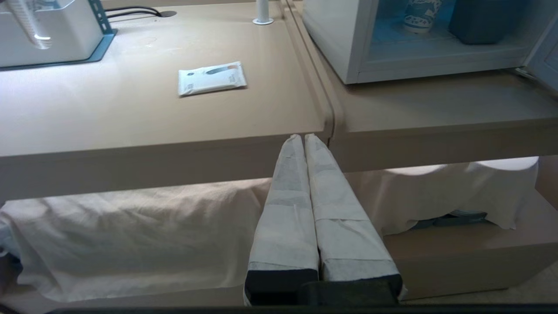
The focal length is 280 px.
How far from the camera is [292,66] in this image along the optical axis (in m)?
0.583

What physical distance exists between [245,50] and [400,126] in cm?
38.9

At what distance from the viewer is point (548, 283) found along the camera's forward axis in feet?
3.738

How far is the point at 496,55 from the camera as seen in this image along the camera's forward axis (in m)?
0.518

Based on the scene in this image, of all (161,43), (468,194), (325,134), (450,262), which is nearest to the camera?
(325,134)

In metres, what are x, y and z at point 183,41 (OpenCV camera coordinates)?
(-0.228, -0.294, 0.693)

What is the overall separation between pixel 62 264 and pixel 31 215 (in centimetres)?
15.4

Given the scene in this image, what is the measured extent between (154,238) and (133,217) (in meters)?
0.076

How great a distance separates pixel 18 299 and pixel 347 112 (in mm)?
971

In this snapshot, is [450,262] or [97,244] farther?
[450,262]

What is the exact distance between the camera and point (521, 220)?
89.4cm

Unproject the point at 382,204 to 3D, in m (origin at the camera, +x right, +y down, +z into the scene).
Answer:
(0.286, 0.117, 0.767)

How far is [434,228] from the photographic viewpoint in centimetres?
87.2

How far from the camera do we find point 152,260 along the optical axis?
0.778 m

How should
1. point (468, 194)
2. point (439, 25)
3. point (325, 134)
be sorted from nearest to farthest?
point (325, 134), point (439, 25), point (468, 194)

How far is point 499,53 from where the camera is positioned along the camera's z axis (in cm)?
51.6

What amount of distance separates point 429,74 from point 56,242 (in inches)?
38.08

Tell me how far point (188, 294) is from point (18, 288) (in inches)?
17.70

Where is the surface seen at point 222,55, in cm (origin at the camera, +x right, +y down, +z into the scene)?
(-12.1, -23.6, 62.9)

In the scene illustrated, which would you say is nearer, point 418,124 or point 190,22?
point 418,124

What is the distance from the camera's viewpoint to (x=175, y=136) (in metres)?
0.430

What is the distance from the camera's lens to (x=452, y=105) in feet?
1.573

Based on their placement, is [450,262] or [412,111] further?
[450,262]
